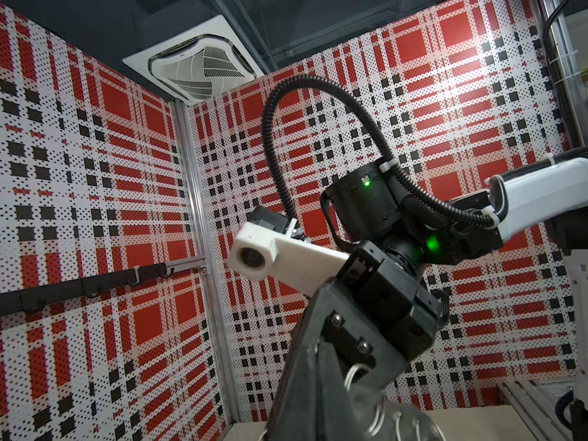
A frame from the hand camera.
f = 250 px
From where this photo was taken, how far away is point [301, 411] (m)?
0.064 m
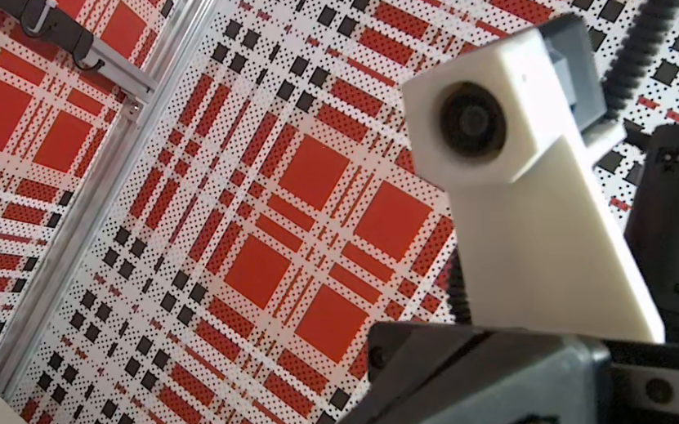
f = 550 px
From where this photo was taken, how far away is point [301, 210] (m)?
0.715 m
